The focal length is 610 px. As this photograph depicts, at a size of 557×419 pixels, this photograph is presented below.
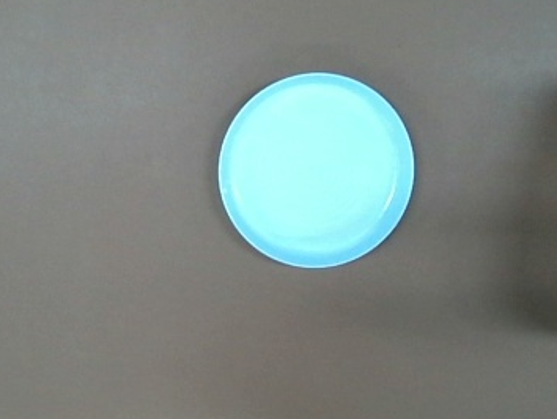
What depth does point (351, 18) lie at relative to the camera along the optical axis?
23.40 inches

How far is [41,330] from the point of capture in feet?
2.048

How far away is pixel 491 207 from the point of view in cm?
61.8

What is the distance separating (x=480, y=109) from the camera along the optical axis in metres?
0.607

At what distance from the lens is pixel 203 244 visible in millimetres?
617

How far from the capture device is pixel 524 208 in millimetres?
618

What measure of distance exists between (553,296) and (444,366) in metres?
0.127

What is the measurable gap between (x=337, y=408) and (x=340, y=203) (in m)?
0.217

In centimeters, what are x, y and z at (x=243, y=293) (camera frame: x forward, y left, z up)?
(62.4, 3.7, -8.7)

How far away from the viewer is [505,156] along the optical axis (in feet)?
2.009

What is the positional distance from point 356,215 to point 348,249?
0.035 m

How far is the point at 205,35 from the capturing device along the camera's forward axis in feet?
1.946

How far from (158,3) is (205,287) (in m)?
0.283

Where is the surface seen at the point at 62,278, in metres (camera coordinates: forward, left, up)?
(0.618, 0.226, -0.072)

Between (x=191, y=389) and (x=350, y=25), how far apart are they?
400mm

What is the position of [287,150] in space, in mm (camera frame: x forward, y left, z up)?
(601, -7, 57)

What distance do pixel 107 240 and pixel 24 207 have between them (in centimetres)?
9.3

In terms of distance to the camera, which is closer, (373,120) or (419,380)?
(373,120)

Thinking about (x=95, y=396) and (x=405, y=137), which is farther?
(x=95, y=396)

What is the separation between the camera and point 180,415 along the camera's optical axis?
63.8 centimetres
